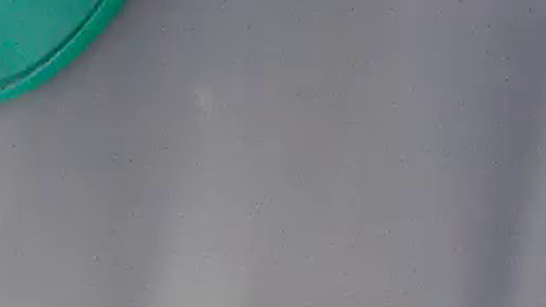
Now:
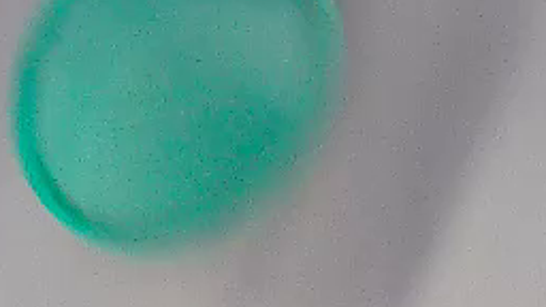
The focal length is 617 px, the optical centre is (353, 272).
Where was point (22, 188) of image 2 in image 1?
out of view
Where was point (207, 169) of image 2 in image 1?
[57, 33]
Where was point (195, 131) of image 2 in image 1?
[51, 11]
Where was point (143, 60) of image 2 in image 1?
out of view
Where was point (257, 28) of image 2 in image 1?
out of view
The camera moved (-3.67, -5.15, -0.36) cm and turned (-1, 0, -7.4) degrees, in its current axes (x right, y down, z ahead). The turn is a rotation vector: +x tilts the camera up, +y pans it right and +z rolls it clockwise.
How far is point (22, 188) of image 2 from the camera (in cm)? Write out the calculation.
Match in image 1: out of view, so can't triangulate
Estimated depth: about 13.4 cm
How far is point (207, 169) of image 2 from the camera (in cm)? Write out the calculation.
Match in image 1: (57, 33)
Lens distortion: too large to triangulate
Estimated depth: about 12.6 cm
